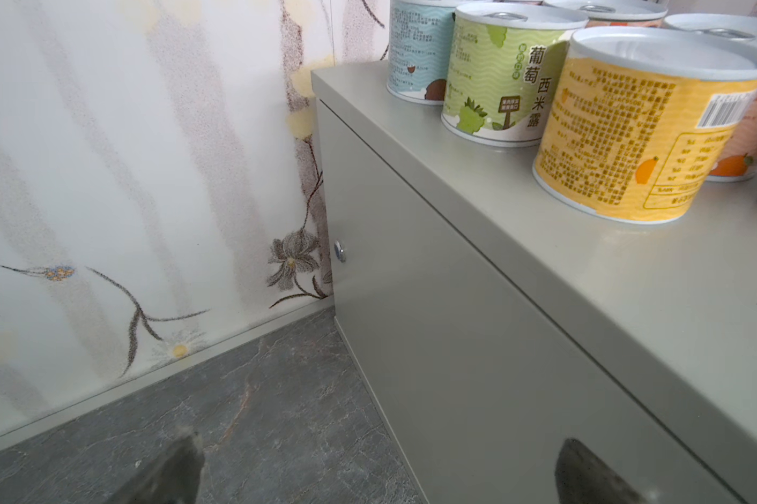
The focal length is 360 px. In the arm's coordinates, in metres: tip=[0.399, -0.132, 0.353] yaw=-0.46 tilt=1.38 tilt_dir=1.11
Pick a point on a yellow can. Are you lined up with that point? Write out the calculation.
Yellow can: pixel (655, 91)
Spot straight below the gripper: (373, 452)
Error right in the image ≈ 0.108 m
Error up in the image ≈ 0.096 m
Image right, in the arm's axes = (cos(yaw), sin(yaw)) = (cos(-0.46), sin(-0.46)) = (0.896, -0.444)
Image up, in the arm's axes = (-sin(yaw), cos(yaw)) = (0.444, 0.896)
Move = error right × image right + error up × image up = 0.108 × (0.896, -0.444) + 0.096 × (0.444, 0.896) = (0.139, 0.038) m
Target = tip + move = (0.399, -0.132) + (0.139, 0.038) = (0.538, -0.094) m
Distance to move = √(0.139² + 0.038²) = 0.144 m
Lined up (within 0.02 m)? 0.144 ≥ 0.02, so no
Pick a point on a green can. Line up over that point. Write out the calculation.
Green can: pixel (509, 46)
Spot straight below the gripper: (373, 452)
Error right in the image ≈ 0.073 m
Error up in the image ≈ 0.168 m
Image right, in the arm's axes = (cos(yaw), sin(yaw)) = (cos(-0.46), sin(-0.46)) = (0.896, -0.444)
Image up, in the arm's axes = (-sin(yaw), cos(yaw)) = (0.444, 0.896)
Move = error right × image right + error up × image up = 0.073 × (0.896, -0.444) + 0.168 × (0.444, 0.896) = (0.140, 0.118) m
Target = tip + move = (0.399, -0.132) + (0.140, 0.118) = (0.539, -0.014) m
Distance to move = √(0.140² + 0.118²) = 0.183 m
Lined up before moving (within 0.02 m)? 0.183 ≥ 0.02, so no
